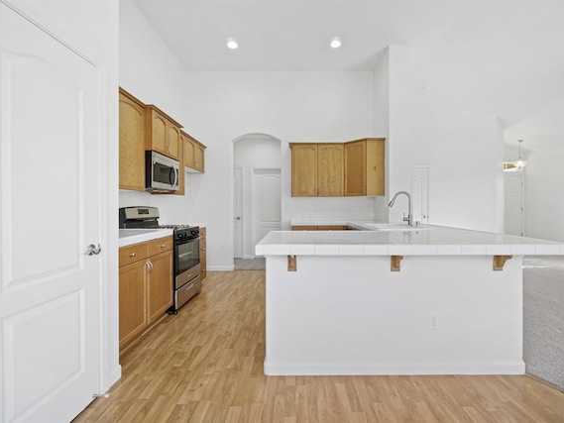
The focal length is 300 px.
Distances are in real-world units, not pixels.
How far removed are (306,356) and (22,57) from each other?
7.29ft

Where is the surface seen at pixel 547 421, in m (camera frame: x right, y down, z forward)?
(1.40, 1.10, 1.54)

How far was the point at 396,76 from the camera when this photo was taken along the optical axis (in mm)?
4450

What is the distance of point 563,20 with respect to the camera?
359 cm

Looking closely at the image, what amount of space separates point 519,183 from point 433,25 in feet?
23.8

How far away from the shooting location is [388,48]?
4464 millimetres

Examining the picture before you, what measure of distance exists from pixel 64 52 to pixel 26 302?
1.26 m

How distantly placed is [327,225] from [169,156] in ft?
8.39

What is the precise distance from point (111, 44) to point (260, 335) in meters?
2.48

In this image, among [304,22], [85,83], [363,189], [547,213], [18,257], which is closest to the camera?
[18,257]

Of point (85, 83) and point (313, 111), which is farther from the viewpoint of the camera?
point (313, 111)

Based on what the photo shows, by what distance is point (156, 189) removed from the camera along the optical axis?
11.6 feet

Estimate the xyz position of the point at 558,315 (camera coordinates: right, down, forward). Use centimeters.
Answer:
(286, 108, 302)

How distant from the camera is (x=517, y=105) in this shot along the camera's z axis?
19.6 feet

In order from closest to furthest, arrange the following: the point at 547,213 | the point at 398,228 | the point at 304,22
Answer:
the point at 398,228, the point at 304,22, the point at 547,213

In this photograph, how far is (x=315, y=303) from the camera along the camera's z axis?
205 cm

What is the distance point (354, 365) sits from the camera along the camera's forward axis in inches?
79.8

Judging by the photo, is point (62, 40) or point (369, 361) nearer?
point (62, 40)

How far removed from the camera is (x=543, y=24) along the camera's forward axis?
3.68m

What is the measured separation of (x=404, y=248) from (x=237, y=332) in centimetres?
176

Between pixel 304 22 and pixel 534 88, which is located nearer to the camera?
pixel 304 22

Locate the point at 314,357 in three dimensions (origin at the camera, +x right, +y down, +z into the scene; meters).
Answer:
(0.23, 0.99, 2.05)

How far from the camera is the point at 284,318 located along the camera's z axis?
6.79 feet
